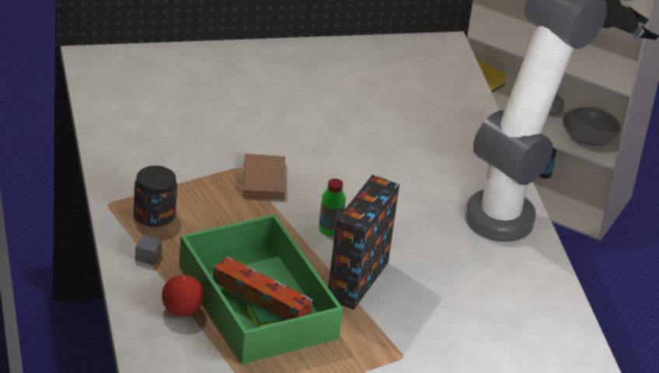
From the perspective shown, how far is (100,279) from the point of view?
383.7 cm

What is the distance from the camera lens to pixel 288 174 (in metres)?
4.134

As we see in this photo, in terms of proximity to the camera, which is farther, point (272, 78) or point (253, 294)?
point (272, 78)

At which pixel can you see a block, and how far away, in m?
(148, 249), 3.844 m

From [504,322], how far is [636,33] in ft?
2.236

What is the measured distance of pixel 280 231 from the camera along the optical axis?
12.712 ft

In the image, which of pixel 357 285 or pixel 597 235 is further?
pixel 597 235

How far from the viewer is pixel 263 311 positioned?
374.1 centimetres

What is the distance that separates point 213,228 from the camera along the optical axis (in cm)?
384.8

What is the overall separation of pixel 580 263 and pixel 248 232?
1534 mm

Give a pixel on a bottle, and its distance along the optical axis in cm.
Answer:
[331,207], 394.0 cm

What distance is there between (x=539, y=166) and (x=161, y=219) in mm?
756

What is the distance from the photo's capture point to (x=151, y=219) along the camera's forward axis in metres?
3.936

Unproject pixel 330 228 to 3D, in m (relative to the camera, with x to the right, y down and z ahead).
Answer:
(0.002, 0.083, 3.971)

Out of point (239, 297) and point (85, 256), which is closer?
point (239, 297)

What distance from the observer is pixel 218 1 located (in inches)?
174.95

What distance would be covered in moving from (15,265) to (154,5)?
908 millimetres

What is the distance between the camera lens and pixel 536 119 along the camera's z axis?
12.771 ft

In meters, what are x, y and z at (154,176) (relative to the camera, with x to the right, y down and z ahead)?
(-0.345, -0.021, 3.926)
